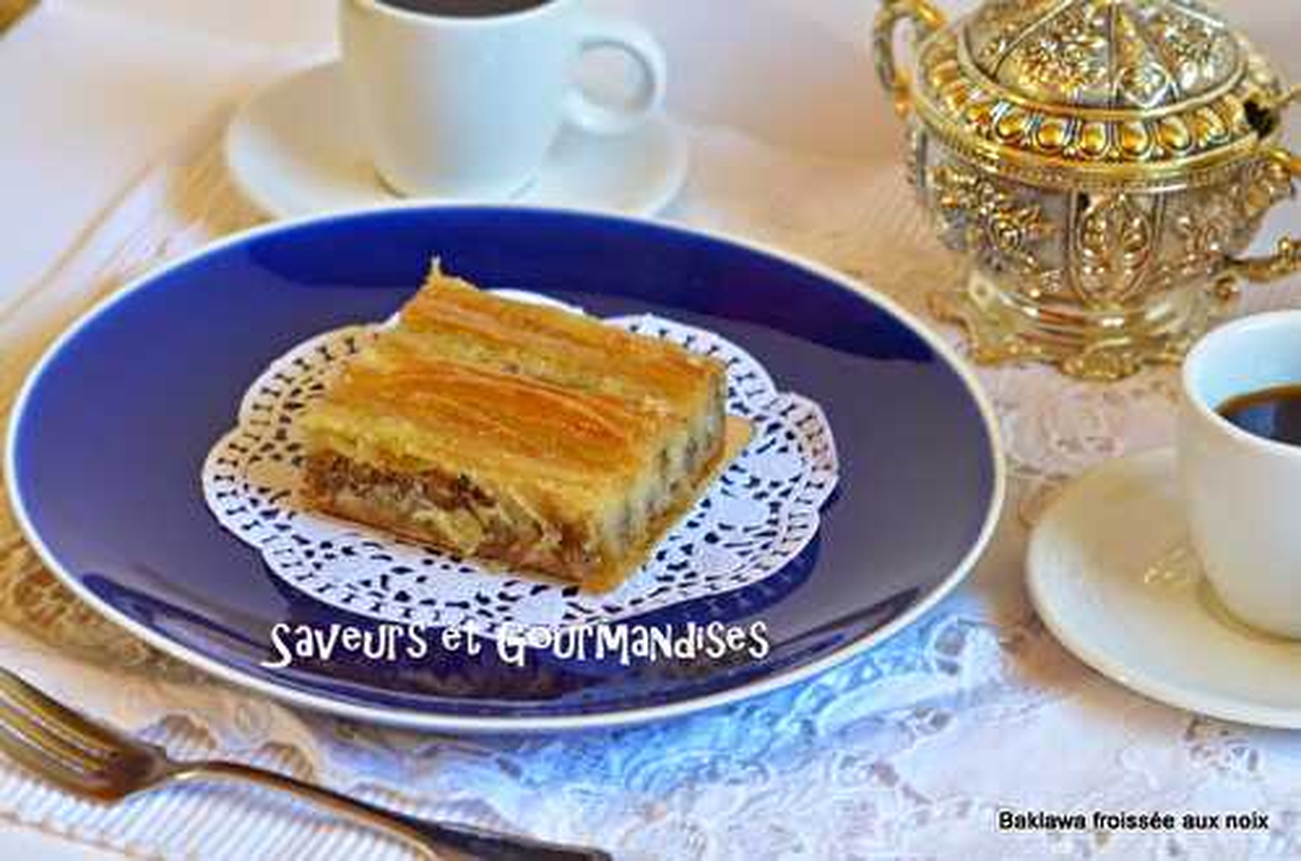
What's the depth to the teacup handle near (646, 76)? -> Around 816 mm.
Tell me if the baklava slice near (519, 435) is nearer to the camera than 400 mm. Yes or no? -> No.
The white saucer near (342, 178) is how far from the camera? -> Around 814 mm.
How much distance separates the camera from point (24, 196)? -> Around 809 mm.
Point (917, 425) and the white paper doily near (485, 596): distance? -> Around 105 mm.
